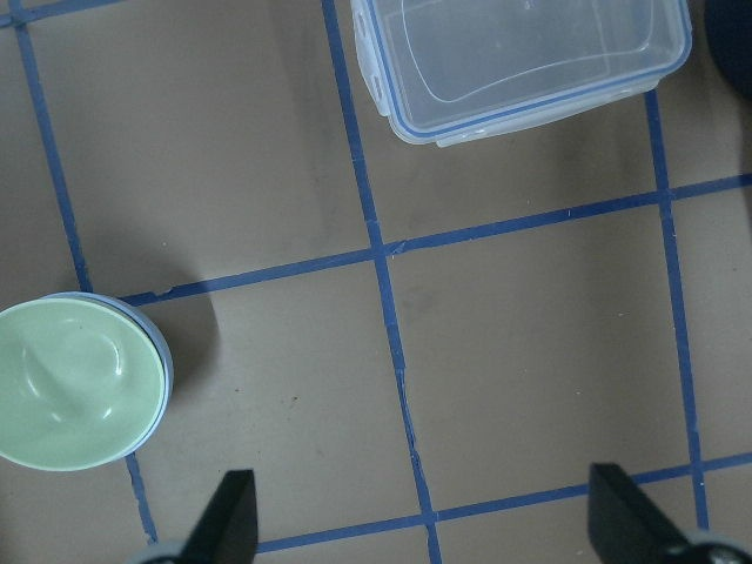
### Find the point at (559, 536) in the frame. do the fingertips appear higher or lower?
higher

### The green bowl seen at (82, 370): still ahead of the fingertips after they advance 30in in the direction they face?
no

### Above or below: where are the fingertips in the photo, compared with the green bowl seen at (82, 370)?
below

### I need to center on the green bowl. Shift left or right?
left

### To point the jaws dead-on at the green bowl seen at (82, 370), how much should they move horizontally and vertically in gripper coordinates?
left: 10.0in and down: 1.8in

